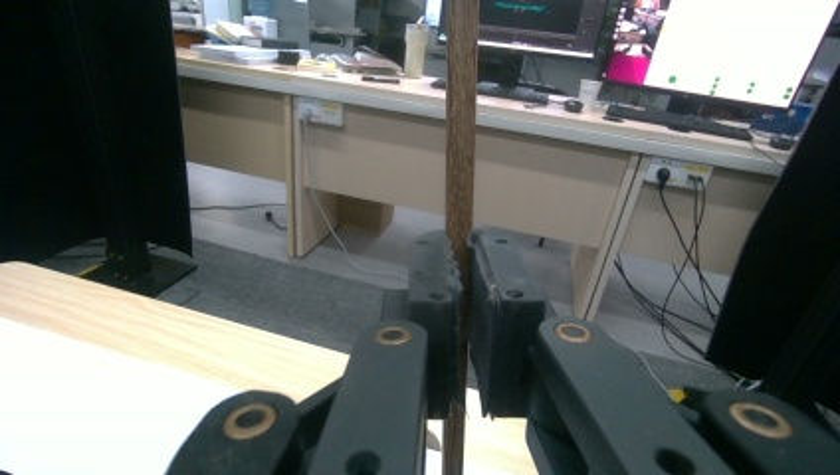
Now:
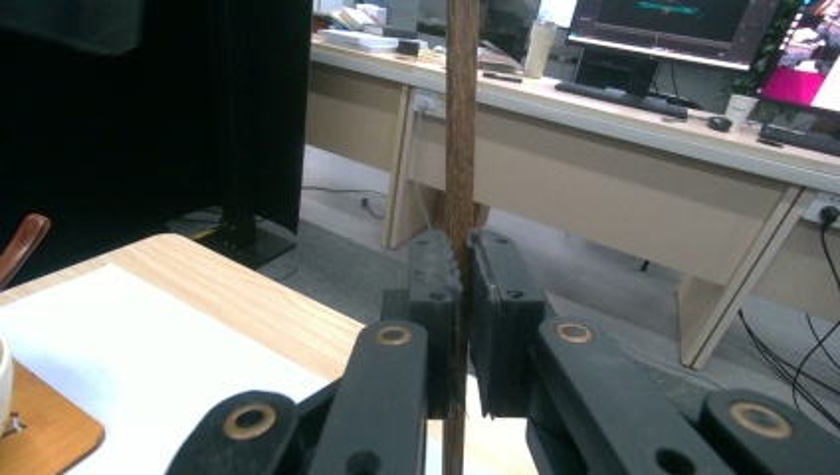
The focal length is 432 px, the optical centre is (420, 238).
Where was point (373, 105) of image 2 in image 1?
[258, 117]
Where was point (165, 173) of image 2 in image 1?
[29, 208]
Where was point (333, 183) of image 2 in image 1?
[233, 200]
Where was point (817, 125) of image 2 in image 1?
[647, 101]
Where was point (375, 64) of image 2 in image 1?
[253, 76]
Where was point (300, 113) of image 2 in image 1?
[176, 132]
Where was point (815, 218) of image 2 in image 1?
[653, 179]
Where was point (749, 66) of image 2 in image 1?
[593, 54]
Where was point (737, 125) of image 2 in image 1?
[589, 106]
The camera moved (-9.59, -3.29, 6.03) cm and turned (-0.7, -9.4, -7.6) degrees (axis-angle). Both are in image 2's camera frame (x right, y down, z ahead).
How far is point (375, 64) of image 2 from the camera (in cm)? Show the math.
Same point in image 1: (253, 76)
Lens distortion: small
With the camera's turn undone = (253, 76) rotated by (0.7, 9.4, 7.6) degrees = (351, 62)
Parallax in x = 351 - 375 = -24 px
Pixels from centre = 351 - 420 = -69 px
Depth = (focal length * move right - pixels from centre * move ahead) / parallax = (432 * (-9.59) - (-69) * 6.03) / (-24) = (-4142.88 - (-416.07)) / (-24) = -3726.81 / (-24) = 155.3 cm
